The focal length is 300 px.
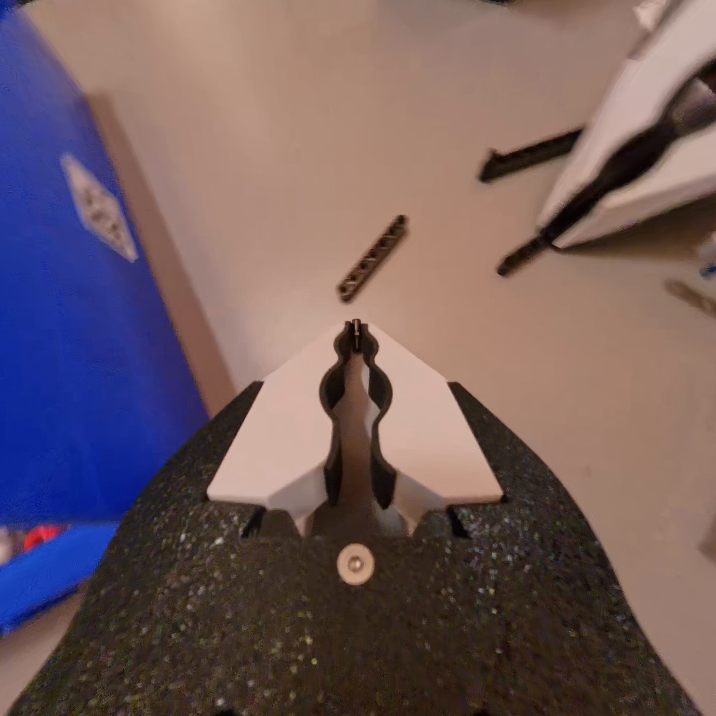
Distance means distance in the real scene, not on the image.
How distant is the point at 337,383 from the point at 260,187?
141 millimetres

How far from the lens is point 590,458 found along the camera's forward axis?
0.439ft

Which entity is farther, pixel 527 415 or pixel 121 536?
pixel 527 415

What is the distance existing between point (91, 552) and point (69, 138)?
18.1cm

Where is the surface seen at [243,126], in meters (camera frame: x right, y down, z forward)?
(-0.071, -0.144, 0.187)

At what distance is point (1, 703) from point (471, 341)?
261 millimetres

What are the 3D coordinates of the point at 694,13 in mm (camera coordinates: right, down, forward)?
(120, -123, 107)

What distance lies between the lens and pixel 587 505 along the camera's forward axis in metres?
0.130

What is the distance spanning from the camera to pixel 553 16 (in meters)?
0.189

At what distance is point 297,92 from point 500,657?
26.3cm

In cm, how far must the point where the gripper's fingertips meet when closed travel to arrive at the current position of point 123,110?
21.7

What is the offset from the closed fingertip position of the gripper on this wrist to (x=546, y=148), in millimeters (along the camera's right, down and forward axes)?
(101, -98, 9)

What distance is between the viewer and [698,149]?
113 mm

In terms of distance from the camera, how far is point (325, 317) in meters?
0.157

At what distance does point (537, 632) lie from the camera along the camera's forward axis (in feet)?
0.141

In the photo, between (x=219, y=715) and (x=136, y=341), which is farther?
(x=136, y=341)

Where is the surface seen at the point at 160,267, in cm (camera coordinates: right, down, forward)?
(-11.2, -5.1, 17.0)

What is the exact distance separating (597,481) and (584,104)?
207 mm

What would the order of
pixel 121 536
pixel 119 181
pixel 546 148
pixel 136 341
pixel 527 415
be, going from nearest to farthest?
1. pixel 121 536
2. pixel 136 341
3. pixel 527 415
4. pixel 546 148
5. pixel 119 181

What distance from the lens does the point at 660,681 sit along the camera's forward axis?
42 millimetres

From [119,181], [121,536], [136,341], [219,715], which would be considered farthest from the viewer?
[119,181]

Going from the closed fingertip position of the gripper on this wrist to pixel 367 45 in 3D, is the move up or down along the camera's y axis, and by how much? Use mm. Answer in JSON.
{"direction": "up", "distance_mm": 188}

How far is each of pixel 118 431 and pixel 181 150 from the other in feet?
0.613

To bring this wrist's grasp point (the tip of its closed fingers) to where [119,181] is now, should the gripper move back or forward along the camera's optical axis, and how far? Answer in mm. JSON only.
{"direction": "forward", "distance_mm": 31}

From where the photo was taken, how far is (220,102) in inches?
7.58

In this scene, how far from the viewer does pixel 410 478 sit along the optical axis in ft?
0.222
